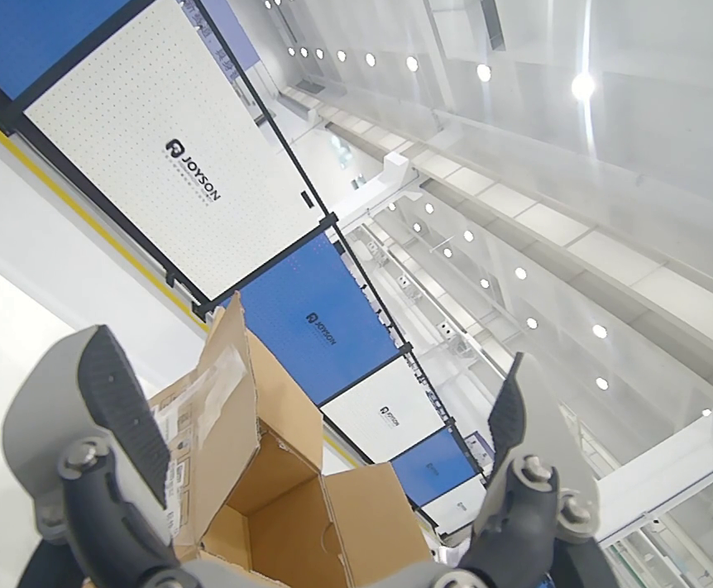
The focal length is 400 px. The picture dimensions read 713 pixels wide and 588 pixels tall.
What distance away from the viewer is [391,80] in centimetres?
853.4

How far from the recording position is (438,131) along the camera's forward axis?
27.401ft

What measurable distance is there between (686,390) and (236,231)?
6621 mm

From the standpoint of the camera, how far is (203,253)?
2575 mm

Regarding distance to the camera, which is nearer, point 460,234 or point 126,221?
point 126,221

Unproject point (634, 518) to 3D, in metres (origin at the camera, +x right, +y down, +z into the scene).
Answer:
(3.800, 3.059, 5.239)

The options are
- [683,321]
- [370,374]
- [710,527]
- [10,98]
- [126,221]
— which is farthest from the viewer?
[710,527]

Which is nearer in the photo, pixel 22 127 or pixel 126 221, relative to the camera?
pixel 22 127

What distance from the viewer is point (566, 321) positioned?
24.104ft

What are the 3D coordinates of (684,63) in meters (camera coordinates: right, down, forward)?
(3.515, -2.486, 4.459)

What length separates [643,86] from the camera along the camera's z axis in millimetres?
5005

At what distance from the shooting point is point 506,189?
7854 mm

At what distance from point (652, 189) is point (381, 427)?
4968 millimetres

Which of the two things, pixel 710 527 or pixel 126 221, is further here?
pixel 710 527

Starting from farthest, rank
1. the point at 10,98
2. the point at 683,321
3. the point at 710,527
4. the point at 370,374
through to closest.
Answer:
the point at 710,527 > the point at 683,321 > the point at 370,374 > the point at 10,98

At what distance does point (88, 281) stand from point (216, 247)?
90.7 cm

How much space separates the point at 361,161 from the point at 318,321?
21.184 ft

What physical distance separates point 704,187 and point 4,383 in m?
6.771

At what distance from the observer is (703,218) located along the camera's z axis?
530.8 cm

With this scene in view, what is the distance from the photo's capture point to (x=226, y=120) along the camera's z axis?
225.7 cm

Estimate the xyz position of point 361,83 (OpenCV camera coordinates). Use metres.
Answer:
(0.079, -4.613, 9.120)

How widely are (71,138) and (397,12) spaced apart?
6848mm

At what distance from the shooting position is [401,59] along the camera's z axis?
791.4 centimetres
